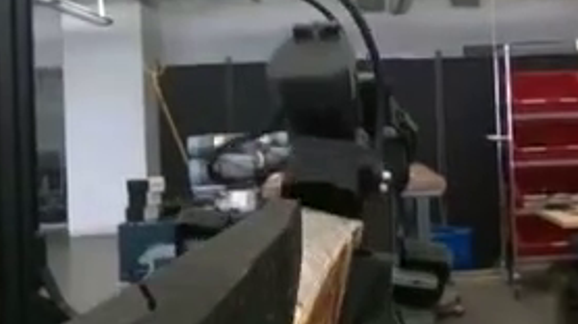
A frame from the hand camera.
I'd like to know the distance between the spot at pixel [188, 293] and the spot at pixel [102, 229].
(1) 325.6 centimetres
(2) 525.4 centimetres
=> (2) 525.4 centimetres
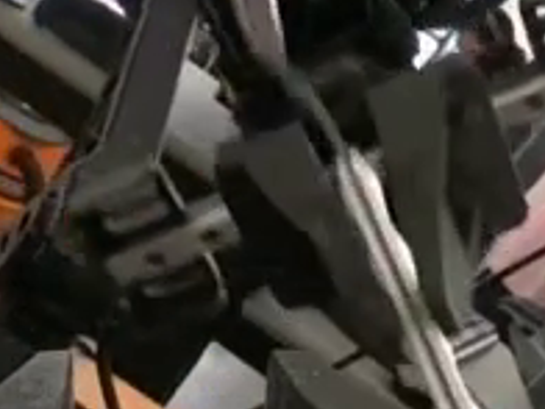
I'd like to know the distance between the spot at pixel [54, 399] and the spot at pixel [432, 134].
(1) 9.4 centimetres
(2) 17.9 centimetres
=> (2) 17.9 centimetres
